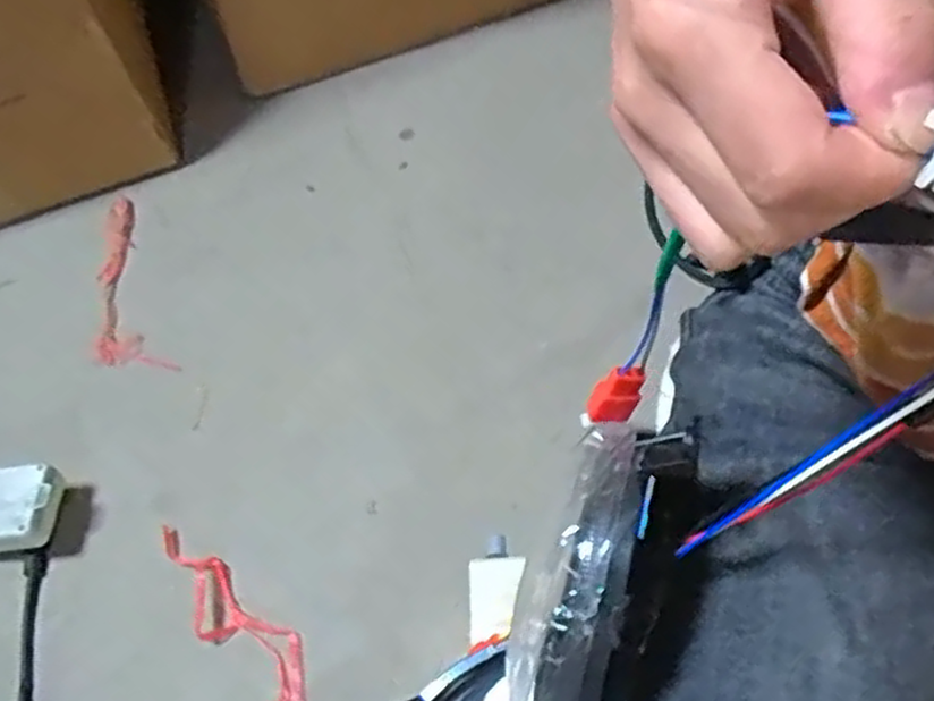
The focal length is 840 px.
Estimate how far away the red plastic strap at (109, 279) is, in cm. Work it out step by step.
Edge pixels: (119, 196), (168, 369)
Actual span ≈ 20.6 cm
Span in the image = √((168 − 119)² + (369 − 196)²) = 180 px
Distance = focal length × actual span / span in the image = 840 × 20.6 / 180 = 96.1 cm
